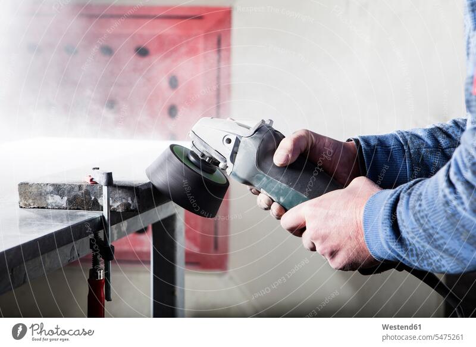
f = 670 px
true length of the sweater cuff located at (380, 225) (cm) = 8.5
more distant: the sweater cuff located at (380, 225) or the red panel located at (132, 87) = red panel
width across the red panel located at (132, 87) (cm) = 78.4
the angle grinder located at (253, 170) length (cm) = 48.0
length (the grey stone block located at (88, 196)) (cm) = 22.6
